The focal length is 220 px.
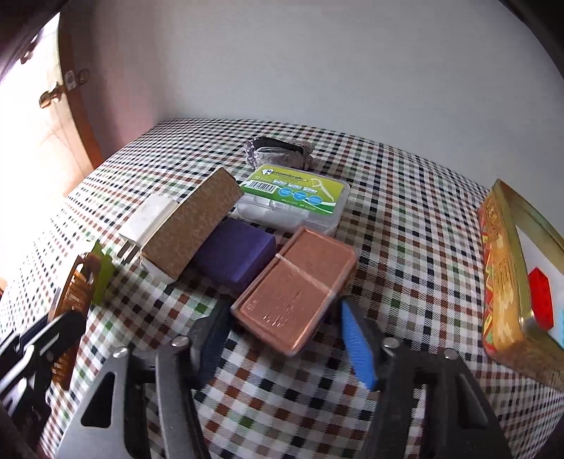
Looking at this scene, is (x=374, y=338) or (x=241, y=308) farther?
(x=241, y=308)

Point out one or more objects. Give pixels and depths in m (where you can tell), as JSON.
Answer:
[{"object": "purple rectangular block", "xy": [234, 257], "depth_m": 0.139}, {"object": "green label", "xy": [300, 201], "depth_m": 0.172}, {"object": "rubber band", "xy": [305, 273]}]

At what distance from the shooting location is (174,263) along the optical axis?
0.117m

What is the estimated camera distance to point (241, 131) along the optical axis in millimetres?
350

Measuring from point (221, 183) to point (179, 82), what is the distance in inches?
15.51

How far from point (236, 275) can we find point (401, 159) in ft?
0.990

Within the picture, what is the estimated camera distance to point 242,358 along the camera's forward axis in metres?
0.120

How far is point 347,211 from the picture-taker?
0.206 m

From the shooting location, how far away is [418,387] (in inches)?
3.92

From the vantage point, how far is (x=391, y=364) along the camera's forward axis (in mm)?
63

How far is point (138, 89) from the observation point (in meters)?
0.363

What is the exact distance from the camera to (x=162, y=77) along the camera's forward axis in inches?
12.82

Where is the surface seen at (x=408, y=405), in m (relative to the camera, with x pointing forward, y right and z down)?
(0.042, 0.036, 0.048)

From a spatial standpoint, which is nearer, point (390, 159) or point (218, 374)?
point (218, 374)

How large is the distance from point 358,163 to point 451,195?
5.81 inches

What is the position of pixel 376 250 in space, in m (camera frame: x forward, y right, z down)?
(0.177, 0.079, 0.008)

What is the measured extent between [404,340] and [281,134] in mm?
331
